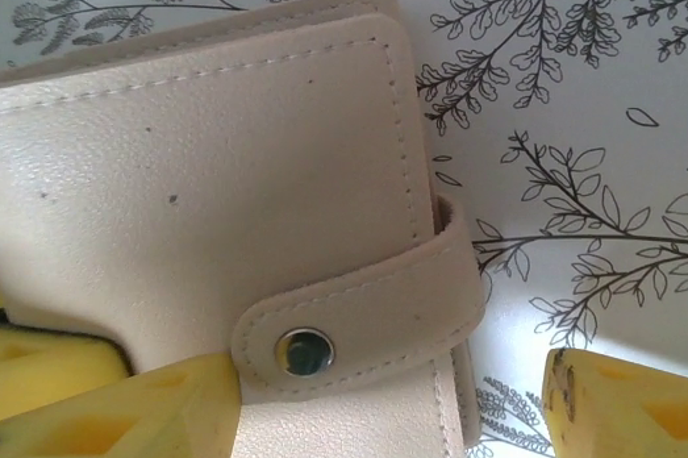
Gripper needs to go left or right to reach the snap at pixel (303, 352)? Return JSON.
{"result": "left"}
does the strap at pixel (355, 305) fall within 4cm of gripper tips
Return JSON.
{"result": true}
